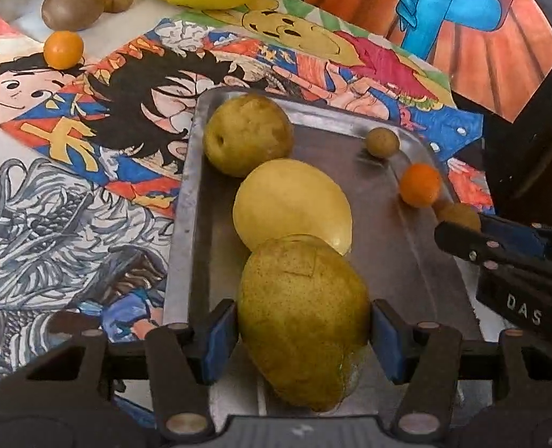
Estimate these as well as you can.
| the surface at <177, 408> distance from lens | 6.7 centimeters |
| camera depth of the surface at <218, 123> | 21.8 centimeters |
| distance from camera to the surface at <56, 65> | 26.3 centimeters |
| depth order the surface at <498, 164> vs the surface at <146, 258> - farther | The surface at <498, 164> |
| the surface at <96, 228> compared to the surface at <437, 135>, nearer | The surface at <96, 228> |
